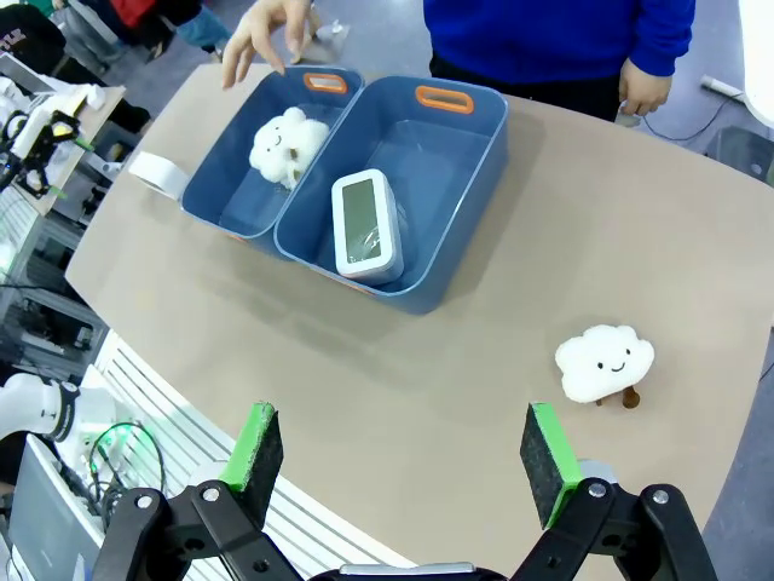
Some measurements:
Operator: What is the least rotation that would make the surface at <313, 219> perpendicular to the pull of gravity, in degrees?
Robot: 87
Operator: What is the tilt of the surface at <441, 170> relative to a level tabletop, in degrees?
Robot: 0
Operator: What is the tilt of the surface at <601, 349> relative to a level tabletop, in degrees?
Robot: 10
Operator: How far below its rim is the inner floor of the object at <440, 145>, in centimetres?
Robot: 8.6
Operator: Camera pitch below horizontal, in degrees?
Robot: 62
